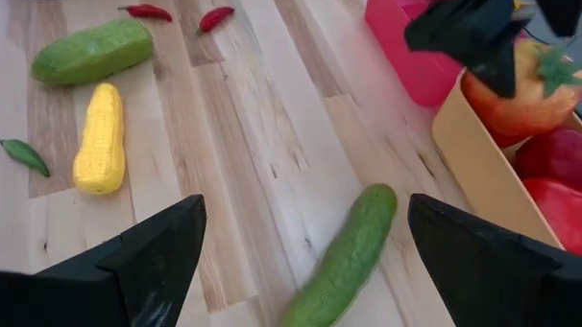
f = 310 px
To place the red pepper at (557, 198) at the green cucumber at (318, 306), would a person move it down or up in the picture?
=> down
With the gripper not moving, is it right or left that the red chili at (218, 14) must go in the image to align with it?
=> right
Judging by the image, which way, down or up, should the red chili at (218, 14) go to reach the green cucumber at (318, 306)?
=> down
